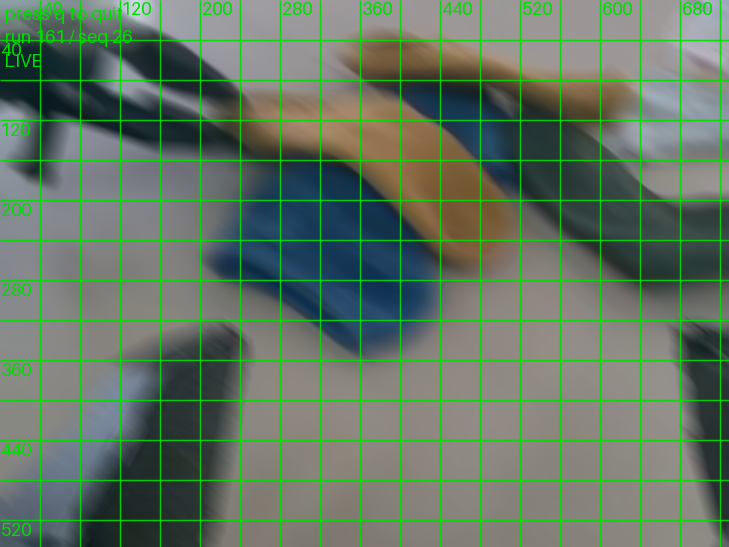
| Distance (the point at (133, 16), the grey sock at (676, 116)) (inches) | 12.9 |
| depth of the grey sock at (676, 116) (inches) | 15.6 |
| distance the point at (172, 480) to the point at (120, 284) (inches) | 8.0 |
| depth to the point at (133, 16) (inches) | 8.9 |
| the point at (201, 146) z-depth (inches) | 12.8 |
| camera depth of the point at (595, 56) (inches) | 19.1 |
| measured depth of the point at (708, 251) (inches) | 11.4 |
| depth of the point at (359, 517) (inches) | 7.6 |
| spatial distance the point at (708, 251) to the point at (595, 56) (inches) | 10.0 |
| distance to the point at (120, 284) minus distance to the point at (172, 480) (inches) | 7.3 |
